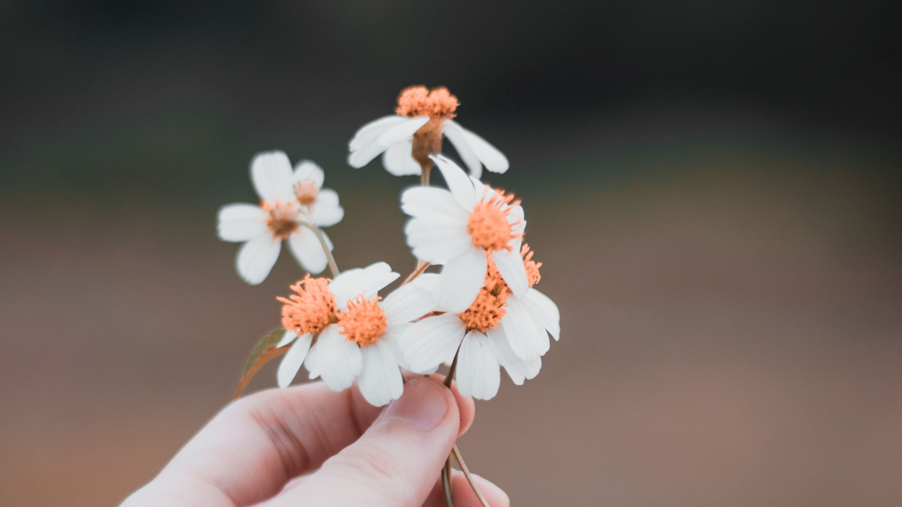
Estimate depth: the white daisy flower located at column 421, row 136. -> Maybe 15.1 cm.
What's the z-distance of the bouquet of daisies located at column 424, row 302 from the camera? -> Approximately 12.6 cm.
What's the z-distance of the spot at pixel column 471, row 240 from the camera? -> Roughly 12.1 cm from the viewpoint.
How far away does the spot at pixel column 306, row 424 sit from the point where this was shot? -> That's 19.3 cm.
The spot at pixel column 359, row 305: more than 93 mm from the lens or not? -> Yes
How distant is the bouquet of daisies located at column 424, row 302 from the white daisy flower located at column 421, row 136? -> Straight line: 4.5 cm.
